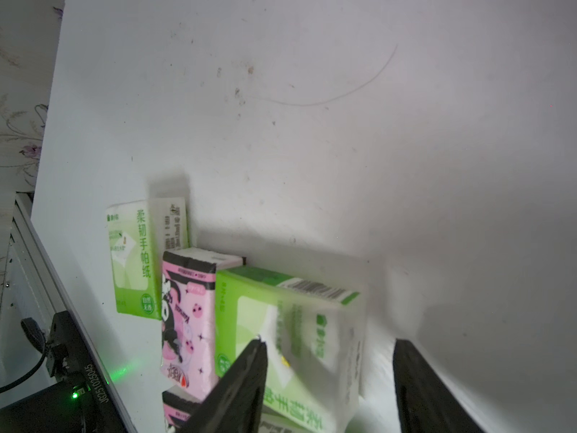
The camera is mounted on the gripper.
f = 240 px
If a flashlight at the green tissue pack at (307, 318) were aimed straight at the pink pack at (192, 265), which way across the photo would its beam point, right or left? left
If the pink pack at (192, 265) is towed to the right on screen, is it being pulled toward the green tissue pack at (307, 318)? yes
